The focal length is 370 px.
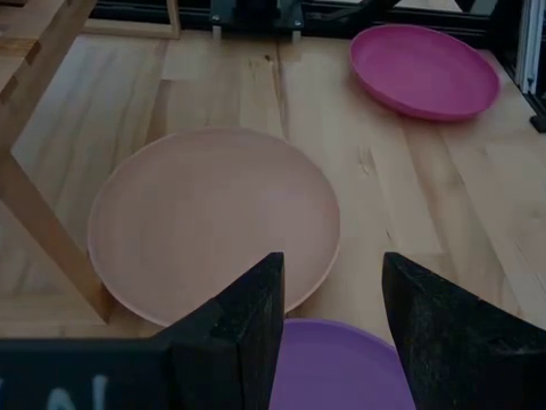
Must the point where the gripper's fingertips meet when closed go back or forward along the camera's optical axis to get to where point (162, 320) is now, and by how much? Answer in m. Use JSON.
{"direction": "forward", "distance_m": 0.140}

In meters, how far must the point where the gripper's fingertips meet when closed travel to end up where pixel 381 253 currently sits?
0.220

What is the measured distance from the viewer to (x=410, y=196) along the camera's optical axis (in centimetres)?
35.6

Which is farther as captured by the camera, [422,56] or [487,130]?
[422,56]

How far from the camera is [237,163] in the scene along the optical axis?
0.362 m

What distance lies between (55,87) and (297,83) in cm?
27.3

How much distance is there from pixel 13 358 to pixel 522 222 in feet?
1.342

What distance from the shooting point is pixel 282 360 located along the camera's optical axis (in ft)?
0.813

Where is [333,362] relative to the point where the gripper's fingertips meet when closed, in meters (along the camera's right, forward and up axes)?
(0.022, 0.140, -0.087)

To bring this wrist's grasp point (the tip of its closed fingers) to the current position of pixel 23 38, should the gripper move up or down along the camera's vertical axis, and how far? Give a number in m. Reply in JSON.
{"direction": "up", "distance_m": 0.096}

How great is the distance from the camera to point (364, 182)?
36.4 cm

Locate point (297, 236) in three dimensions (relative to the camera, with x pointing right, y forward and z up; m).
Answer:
(0.022, 0.315, -0.027)

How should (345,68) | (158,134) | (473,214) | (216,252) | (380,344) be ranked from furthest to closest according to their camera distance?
(345,68)
(158,134)
(473,214)
(216,252)
(380,344)

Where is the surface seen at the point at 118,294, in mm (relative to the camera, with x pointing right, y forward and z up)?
(-103, 257, -60)

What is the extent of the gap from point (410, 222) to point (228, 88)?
0.862ft

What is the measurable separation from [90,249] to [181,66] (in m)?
0.281

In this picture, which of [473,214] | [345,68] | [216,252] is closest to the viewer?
[216,252]

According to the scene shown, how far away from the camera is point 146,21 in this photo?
51.1cm

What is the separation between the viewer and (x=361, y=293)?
0.290m

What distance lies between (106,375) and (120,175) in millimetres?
309

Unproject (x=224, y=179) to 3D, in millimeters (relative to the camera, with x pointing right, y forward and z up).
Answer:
(-44, 352, 24)

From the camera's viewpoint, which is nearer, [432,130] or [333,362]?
[333,362]

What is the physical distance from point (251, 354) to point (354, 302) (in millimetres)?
237

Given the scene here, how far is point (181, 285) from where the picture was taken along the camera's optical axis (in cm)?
28.3

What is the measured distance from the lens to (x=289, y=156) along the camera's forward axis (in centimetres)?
35.4

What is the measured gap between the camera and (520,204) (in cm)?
35.7

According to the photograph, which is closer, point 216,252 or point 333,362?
point 333,362
